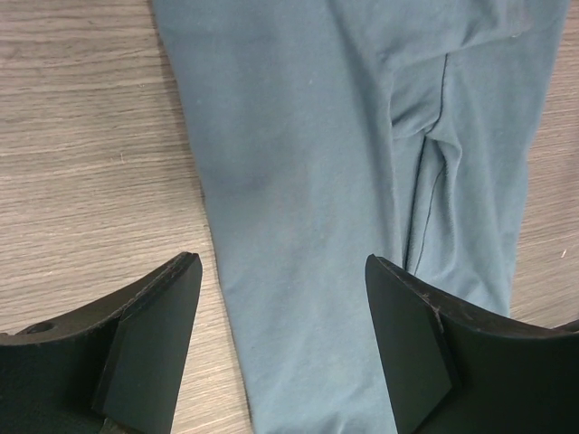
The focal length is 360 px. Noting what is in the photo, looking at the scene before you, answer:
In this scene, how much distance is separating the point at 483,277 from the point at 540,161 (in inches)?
4.02

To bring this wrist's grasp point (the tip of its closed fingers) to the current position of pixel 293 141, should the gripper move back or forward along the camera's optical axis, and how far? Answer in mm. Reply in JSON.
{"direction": "forward", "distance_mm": 48}

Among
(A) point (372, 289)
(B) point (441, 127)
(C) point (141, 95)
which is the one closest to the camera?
(A) point (372, 289)

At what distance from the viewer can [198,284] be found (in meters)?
0.148

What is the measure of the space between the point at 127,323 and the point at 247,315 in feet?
0.508

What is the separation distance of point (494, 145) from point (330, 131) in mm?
127

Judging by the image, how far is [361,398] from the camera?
0.289 m

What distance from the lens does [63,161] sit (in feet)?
0.542

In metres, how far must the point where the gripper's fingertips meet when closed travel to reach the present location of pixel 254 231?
0.062

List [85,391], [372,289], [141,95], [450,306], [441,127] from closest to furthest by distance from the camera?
[85,391], [450,306], [372,289], [141,95], [441,127]

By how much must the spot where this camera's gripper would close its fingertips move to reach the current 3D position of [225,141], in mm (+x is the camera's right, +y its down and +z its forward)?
(-30, -59, 36)

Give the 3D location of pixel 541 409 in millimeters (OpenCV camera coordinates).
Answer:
(38, 29, 53)

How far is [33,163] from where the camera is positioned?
0.529 ft

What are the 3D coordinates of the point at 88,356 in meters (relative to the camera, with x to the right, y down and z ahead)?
(-0.038, 0.026, 0.066)

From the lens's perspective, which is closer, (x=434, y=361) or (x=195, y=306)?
(x=434, y=361)

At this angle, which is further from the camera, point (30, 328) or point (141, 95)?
point (141, 95)

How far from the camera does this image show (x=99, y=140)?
0.167m

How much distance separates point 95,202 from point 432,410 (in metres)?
0.169

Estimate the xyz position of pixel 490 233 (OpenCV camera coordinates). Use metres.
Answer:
(0.156, 0.012, 0.275)

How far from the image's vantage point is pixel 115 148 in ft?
0.560

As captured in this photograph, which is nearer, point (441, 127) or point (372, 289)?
point (372, 289)

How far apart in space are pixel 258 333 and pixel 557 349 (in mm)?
212

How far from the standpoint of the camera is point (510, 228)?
0.293 m

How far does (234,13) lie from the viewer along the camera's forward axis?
6.60 inches

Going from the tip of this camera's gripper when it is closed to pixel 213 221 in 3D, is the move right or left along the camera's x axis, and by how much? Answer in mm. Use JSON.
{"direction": "left", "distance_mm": 40}

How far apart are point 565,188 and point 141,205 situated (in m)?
0.336

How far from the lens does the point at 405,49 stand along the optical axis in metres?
0.202
